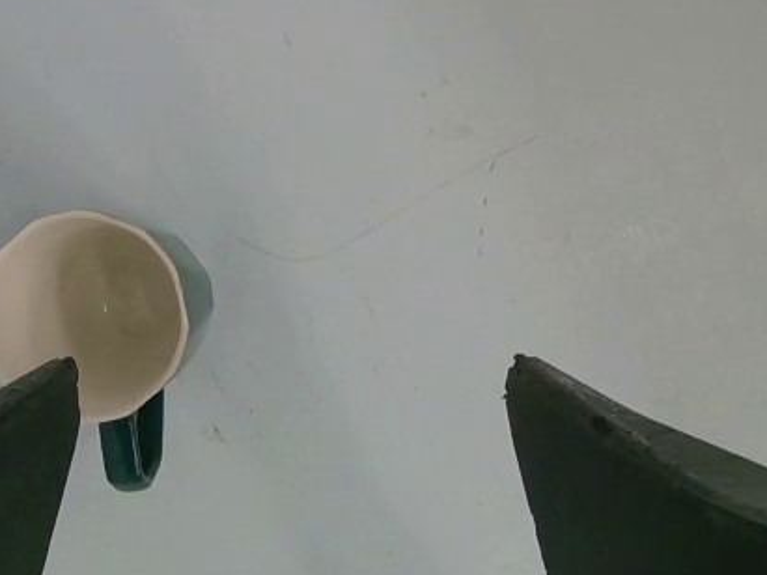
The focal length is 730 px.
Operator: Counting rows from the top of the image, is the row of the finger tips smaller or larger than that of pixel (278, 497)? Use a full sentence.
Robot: The row number is smaller for the finger tips.
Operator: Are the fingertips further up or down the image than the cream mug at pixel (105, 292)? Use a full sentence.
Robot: In the image, the fingertips appear further down.
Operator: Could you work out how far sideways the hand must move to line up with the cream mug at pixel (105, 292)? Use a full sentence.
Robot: The arm's lateral step to align the jaws with the cream mug at pixel (105, 292) is 10.0 cm to the left.
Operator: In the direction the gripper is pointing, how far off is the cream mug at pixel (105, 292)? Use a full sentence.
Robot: Along the gripper's pointing direction, the cream mug at pixel (105, 292) lies ahead of the fingertips by 15.9 cm.
